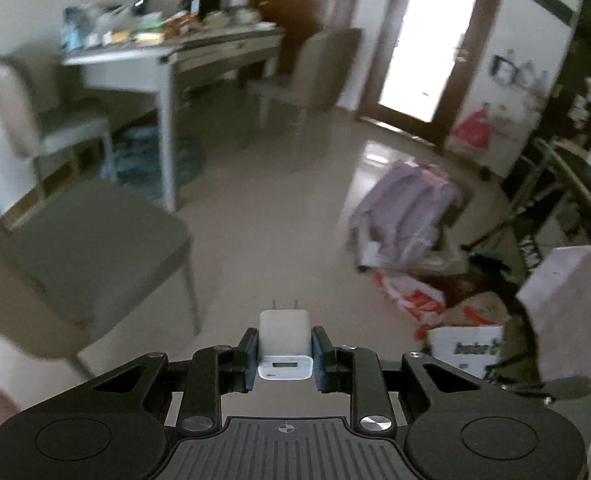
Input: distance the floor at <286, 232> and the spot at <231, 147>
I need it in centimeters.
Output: About 74.7 centimeters.
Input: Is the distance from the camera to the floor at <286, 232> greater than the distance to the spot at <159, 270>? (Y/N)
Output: Y
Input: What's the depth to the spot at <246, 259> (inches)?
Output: Depth: 46.0 inches.
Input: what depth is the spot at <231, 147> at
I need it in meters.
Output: It's 1.727 meters away.
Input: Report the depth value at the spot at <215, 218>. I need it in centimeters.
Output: Somewhere near 129.1 centimeters.
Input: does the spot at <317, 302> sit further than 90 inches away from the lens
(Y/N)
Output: N
